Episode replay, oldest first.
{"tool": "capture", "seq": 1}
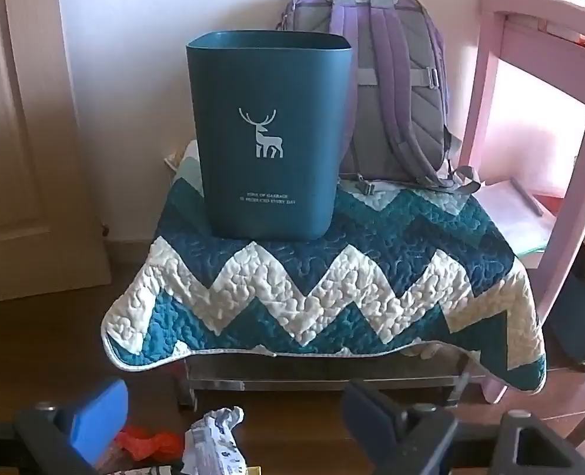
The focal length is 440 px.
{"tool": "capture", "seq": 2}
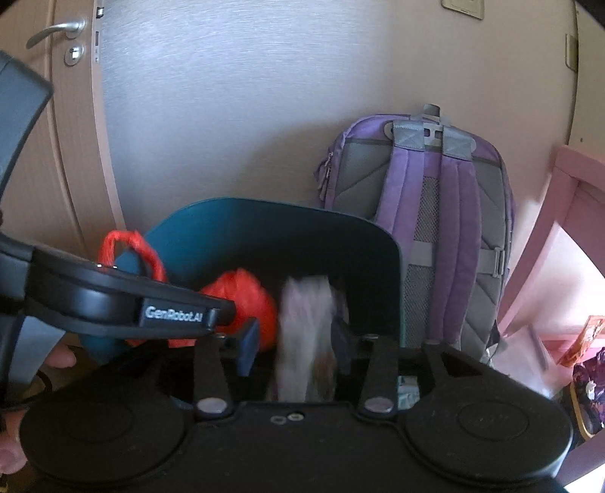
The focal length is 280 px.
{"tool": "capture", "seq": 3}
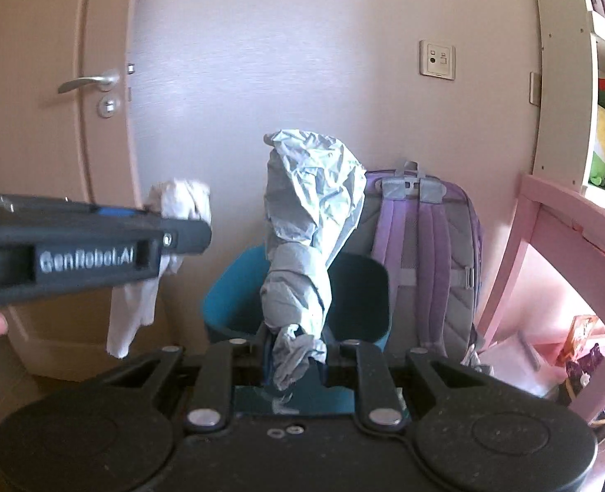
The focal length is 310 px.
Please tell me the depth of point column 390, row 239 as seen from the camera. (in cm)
55.6 cm

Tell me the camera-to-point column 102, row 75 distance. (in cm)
47.6 cm

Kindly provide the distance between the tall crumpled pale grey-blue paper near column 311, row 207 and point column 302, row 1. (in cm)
63.1 cm

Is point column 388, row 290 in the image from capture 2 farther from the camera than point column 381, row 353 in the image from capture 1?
No

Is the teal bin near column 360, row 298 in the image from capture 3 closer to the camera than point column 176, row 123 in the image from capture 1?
Yes

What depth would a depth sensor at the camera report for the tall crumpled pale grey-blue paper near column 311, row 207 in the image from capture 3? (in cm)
12.0 cm

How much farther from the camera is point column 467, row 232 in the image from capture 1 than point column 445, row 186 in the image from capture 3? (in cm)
13.1 cm

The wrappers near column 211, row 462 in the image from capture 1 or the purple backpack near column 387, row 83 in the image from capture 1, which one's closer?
The wrappers

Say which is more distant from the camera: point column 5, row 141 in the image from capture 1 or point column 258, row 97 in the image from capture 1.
Point column 5, row 141 in the image from capture 1

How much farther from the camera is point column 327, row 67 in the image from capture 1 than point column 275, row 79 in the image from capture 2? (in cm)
8.5 cm

